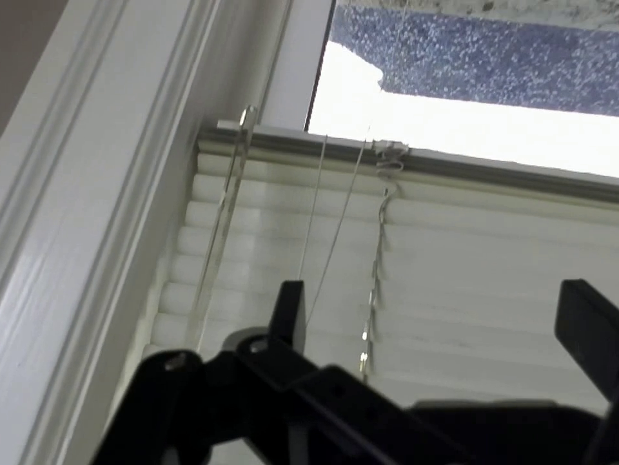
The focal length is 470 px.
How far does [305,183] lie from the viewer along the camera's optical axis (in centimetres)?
32.1

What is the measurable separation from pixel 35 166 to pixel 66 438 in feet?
0.535

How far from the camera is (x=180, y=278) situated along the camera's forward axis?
11.96 inches

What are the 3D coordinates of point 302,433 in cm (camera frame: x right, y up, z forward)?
(-0.1, -4.0, 9.4)

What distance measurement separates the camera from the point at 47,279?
0.932 feet

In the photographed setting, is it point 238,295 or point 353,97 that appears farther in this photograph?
point 353,97

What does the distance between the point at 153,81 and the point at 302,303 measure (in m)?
0.240

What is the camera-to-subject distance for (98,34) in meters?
0.338

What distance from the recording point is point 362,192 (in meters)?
0.315

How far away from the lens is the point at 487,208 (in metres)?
0.301

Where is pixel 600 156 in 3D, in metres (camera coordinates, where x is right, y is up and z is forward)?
(0.214, 0.056, 0.333)

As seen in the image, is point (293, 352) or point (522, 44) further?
point (522, 44)

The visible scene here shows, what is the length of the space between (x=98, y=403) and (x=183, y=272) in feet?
0.282

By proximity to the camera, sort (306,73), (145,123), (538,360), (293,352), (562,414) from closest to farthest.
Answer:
1. (562,414)
2. (293,352)
3. (538,360)
4. (145,123)
5. (306,73)

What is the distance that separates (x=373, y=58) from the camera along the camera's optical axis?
386 mm

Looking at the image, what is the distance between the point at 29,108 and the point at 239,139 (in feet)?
0.433

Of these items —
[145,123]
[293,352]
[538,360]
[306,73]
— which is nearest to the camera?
[293,352]

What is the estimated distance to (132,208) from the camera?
0.298 metres

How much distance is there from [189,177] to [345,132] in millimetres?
119

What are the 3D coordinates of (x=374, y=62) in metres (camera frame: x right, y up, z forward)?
(0.053, 0.138, 0.384)

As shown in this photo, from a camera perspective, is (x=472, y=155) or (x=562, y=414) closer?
(x=562, y=414)

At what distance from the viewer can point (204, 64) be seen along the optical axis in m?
0.344

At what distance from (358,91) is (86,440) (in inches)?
11.67
